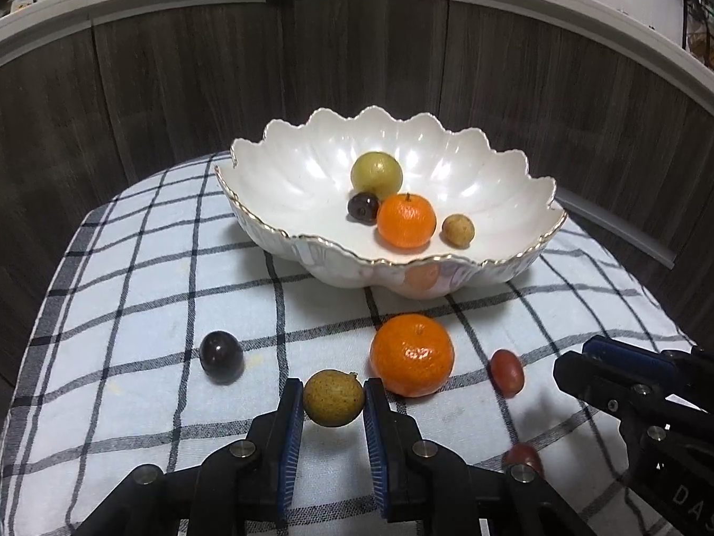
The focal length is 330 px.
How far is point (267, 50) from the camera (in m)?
0.55
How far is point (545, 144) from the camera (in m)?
0.44
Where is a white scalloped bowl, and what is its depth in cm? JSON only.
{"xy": [288, 185], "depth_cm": 29.8}
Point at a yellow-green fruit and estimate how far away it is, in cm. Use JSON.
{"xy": [332, 398], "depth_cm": 10.5}
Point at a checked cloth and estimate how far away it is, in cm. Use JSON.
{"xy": [114, 393], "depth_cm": 16.1}
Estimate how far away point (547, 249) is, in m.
0.26
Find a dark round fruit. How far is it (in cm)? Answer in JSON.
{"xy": [220, 352], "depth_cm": 16.5}
